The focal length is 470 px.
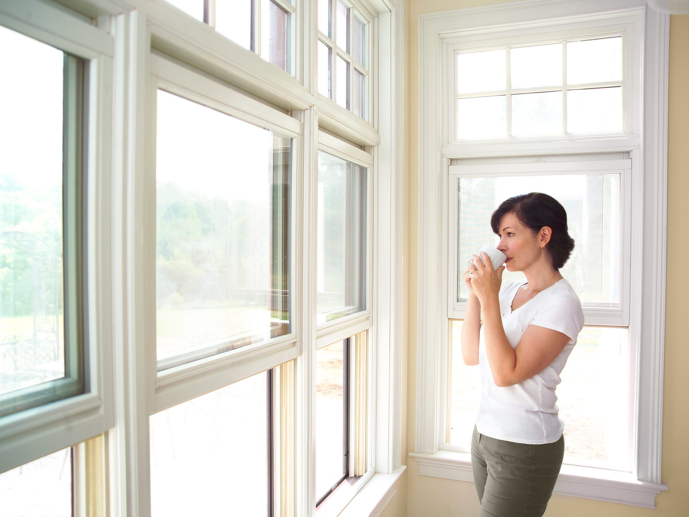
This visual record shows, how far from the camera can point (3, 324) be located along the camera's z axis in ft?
2.26

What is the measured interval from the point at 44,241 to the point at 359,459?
175 centimetres

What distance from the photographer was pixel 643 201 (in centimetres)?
206

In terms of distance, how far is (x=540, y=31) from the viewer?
7.34 feet

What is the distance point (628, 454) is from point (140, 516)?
2.16 metres

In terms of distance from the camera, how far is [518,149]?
225 cm

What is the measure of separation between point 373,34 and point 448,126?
577 millimetres

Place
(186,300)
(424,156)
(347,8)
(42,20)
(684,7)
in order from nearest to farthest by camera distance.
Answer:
1. (42,20)
2. (186,300)
3. (684,7)
4. (347,8)
5. (424,156)

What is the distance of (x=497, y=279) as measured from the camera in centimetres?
152

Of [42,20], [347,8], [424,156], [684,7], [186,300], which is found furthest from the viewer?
[424,156]

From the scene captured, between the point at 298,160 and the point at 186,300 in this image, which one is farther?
the point at 298,160

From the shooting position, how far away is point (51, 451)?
2.40ft

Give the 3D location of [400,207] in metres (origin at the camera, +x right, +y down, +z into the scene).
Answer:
(0.26, -0.24, 2.18)

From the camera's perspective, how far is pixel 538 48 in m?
2.27

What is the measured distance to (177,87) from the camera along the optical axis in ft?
3.21

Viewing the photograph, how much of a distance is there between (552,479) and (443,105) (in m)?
1.74

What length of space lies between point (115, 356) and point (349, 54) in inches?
61.5

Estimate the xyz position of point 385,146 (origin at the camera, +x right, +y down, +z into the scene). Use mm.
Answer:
(189, -514, 2150)

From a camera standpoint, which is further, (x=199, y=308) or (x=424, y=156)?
(x=424, y=156)

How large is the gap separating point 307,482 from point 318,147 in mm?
1076

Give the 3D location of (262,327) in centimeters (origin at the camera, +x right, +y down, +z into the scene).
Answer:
(-23, 19, 130)

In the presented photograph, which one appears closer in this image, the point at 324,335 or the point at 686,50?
the point at 324,335

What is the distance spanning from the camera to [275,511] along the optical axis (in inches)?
57.4
